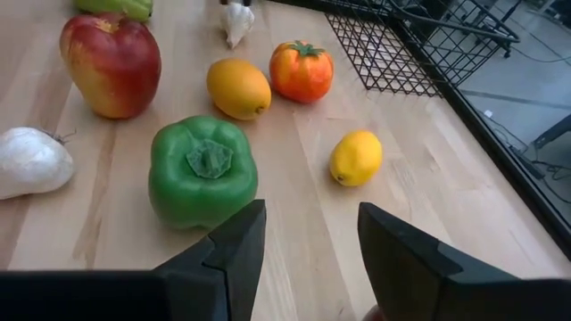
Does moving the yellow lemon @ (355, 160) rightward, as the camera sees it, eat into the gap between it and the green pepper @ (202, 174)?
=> No.
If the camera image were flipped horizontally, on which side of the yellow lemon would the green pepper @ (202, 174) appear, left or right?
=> Right.
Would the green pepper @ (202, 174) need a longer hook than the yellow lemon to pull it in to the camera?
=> No.
